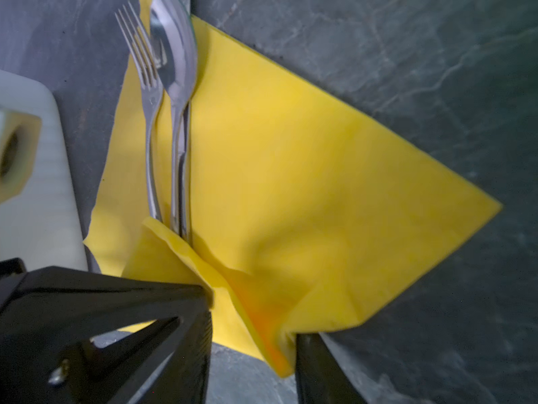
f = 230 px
Q1. How would the gripper need to translate, in its own coordinates, for its tips to touch the yellow paper napkin seen at (330,212)? Report lengths in centimetres. Return JSON. Count left and up and forward as positive.
A1. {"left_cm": -3.2, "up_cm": 4.2, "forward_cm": 1.5}

Q2. Operator question: how far should I jog the arm left/right and up/down to center on the fork seen at (137,41)? Report lengths in centimetres. Return JSON. Positive means left and up.
A2. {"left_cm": 7.4, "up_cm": 10.5}

Q3. How far the fingers are from the spoon seen at (170,24)? Report lengths in centimetres. Return JSON.
A3. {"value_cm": 13.3}

Q4. How far off is the fork seen at (137,41) from whoever took this picture? Report lengths in centimetres. Return JSON.
A4. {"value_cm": 15.1}

